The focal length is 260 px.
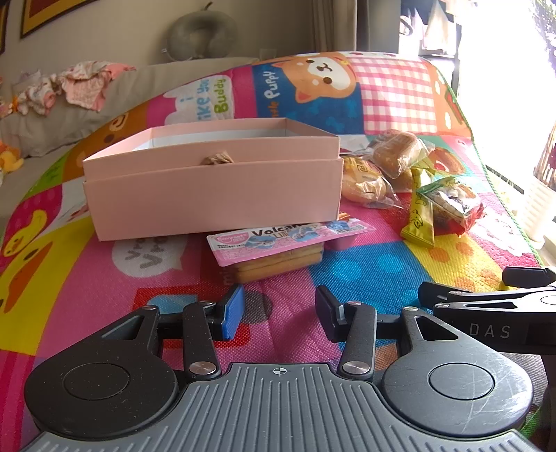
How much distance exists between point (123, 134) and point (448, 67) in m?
2.841

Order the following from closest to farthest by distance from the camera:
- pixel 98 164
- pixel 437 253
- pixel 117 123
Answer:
pixel 98 164 → pixel 437 253 → pixel 117 123

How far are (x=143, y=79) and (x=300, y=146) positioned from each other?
1.042 meters

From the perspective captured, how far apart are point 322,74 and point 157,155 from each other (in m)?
0.391

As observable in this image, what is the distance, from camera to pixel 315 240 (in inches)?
6.89

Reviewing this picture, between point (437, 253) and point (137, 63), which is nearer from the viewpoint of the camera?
point (437, 253)

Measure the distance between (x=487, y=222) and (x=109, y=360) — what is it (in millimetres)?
386

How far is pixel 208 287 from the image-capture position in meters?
0.170

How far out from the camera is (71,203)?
35.5 cm

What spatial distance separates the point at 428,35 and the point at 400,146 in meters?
1.764

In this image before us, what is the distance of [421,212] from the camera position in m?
0.228

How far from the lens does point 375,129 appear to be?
449 mm

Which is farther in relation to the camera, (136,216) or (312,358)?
(136,216)

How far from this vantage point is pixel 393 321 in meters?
0.086

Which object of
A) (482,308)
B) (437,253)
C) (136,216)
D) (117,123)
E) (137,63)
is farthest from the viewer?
(137,63)

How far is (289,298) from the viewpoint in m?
0.167

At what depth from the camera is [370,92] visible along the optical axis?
428 mm

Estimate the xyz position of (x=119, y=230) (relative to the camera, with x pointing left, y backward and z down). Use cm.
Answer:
(12.5, -17.3, 0.0)

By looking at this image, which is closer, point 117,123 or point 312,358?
point 312,358

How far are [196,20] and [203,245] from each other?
3.987 feet

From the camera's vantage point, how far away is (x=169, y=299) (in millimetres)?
158

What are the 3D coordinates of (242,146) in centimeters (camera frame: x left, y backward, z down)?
(2.5, -16.7, -5.6)

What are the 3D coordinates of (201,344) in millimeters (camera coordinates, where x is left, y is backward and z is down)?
(24, -70, 34)
